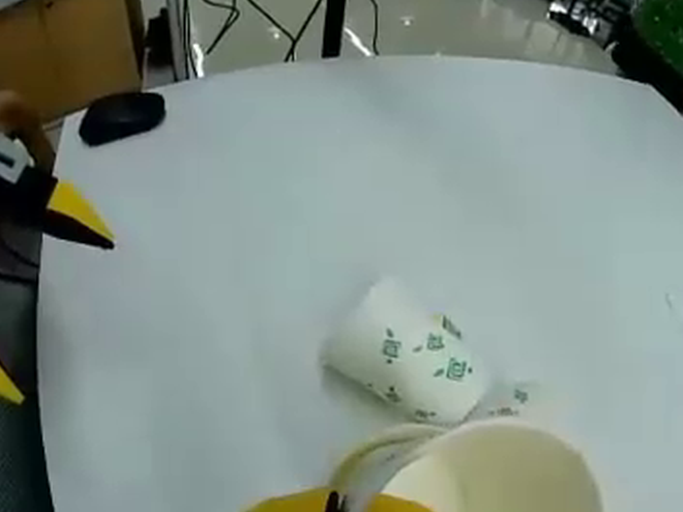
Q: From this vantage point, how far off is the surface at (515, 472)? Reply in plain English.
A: It's about 12.6cm away.
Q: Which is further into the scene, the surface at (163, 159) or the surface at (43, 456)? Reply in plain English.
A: That's the surface at (163, 159).
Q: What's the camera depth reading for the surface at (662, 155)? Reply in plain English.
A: Estimated at 50.6cm.
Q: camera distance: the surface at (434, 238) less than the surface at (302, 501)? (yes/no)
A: no
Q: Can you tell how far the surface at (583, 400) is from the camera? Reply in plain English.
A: Somewhere near 25.9cm.
